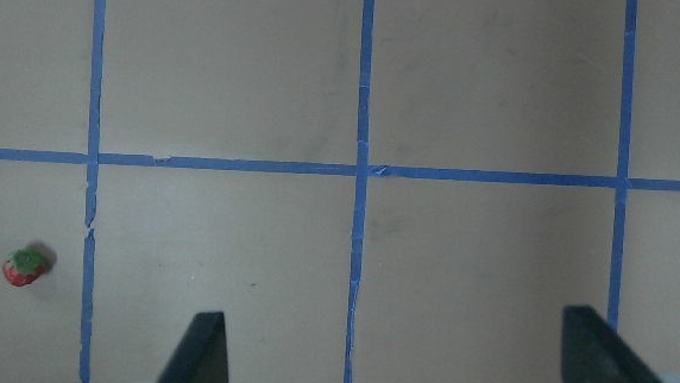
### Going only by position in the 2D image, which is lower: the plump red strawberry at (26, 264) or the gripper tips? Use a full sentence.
In the 2D image, the gripper tips appear lower than the plump red strawberry at (26, 264).

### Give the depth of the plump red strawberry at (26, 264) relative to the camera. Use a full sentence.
From the viewpoint of this photo, the plump red strawberry at (26, 264) is 19.0 inches away.

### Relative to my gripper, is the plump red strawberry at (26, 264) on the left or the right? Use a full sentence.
In the photo, the plump red strawberry at (26, 264) is found to the left of the gripper.

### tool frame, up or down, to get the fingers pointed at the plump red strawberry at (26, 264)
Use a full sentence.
To aim directly at the plump red strawberry at (26, 264), the end effector must shift, in its own frame, down.

